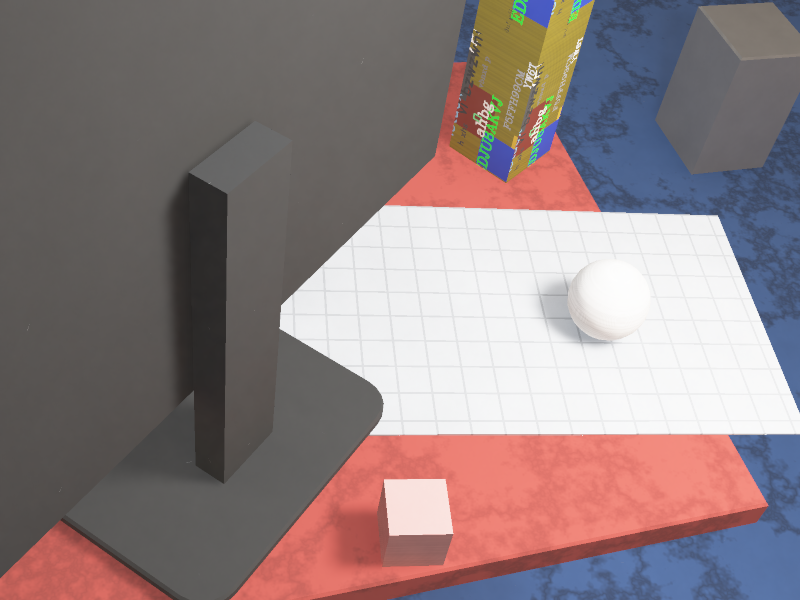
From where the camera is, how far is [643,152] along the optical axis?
2339mm

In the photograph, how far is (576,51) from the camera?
953 millimetres

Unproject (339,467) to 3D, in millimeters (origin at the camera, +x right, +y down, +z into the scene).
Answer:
(-43, 119, 761)

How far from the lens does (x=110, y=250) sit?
52.0 cm

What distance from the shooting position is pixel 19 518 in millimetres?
570

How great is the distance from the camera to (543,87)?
0.941 meters

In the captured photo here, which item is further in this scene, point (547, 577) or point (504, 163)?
point (547, 577)

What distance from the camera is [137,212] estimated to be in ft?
1.719

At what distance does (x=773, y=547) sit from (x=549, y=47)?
1.106 m

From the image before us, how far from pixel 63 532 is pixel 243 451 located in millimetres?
129

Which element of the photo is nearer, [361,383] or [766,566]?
[361,383]

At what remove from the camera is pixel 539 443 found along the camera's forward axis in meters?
0.808

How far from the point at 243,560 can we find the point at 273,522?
34mm

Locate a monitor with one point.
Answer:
(191,261)

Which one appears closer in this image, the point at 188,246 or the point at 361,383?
the point at 188,246

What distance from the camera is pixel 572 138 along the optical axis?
92.12 inches

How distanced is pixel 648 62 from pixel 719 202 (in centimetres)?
49.1

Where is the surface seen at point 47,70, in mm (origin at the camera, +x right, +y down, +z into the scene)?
(-138, -90, 418)
